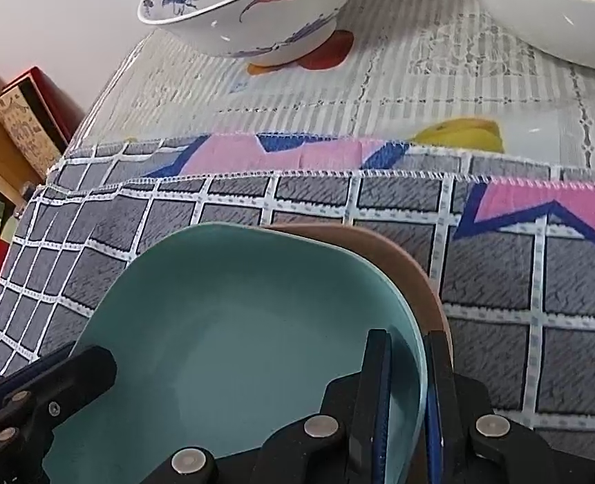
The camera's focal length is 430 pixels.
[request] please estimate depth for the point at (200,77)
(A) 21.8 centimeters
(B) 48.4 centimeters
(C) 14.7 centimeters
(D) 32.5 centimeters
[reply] D
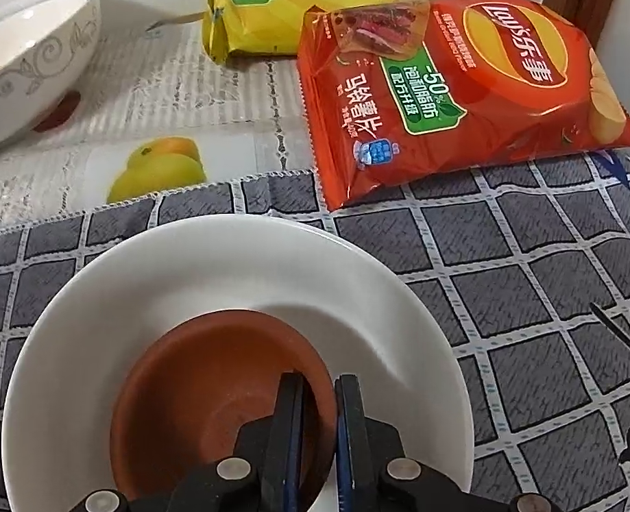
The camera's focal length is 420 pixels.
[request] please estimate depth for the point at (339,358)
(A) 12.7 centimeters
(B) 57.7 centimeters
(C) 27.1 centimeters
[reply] A
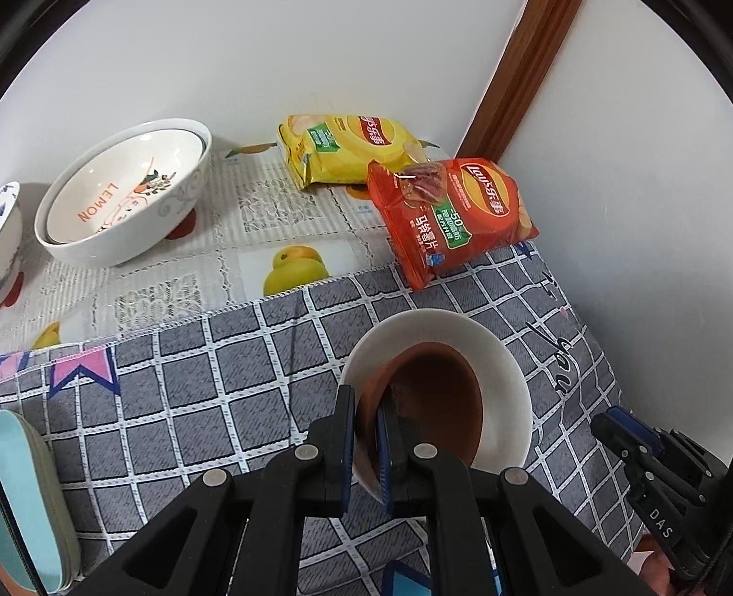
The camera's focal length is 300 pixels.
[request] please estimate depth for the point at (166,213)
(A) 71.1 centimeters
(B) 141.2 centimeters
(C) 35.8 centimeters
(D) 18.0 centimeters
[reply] D
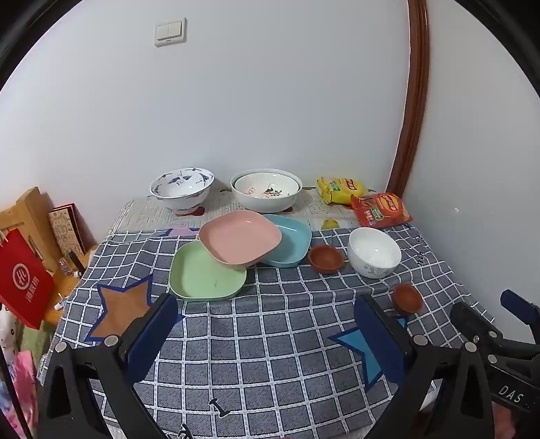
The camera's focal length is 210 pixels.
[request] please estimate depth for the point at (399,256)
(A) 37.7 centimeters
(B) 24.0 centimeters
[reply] A
